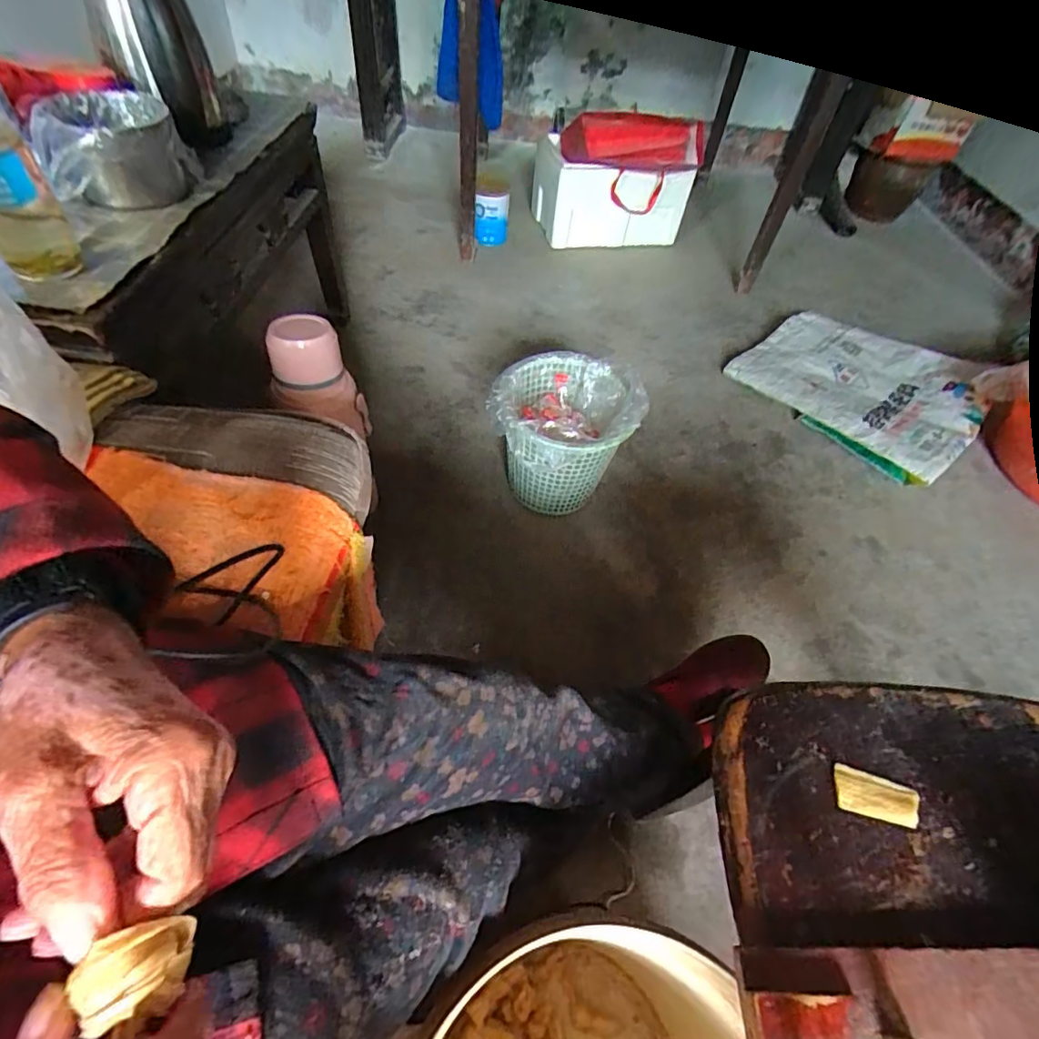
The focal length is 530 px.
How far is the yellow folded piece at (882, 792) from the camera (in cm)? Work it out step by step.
Edges: (833, 783), (919, 812)
True size ≈ 6.6 cm
Size in the image = sqrt((919 - 833)^2 + (812 - 783)^2) = 91 px
Depth = focal length * true size / size in the image = 530 * 6.6 / 91 = 38.4 cm
